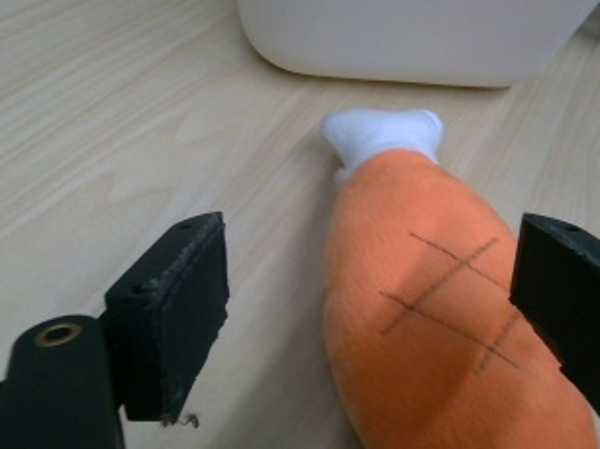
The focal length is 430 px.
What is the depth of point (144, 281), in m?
0.069
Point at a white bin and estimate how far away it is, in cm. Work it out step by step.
Pixel: (428, 24)
Edges: (246, 33), (571, 33)
Span in pixels = 571 − 246 = 325 px
Physical span ≈ 15.5 cm
Depth = focal length × physical span / span in pixels = 430 × 15.5 / 325 = 20.5 cm
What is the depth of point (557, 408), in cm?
10.8
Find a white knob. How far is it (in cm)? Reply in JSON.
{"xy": [385, 132], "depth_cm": 16.7}
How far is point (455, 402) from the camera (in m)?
0.107
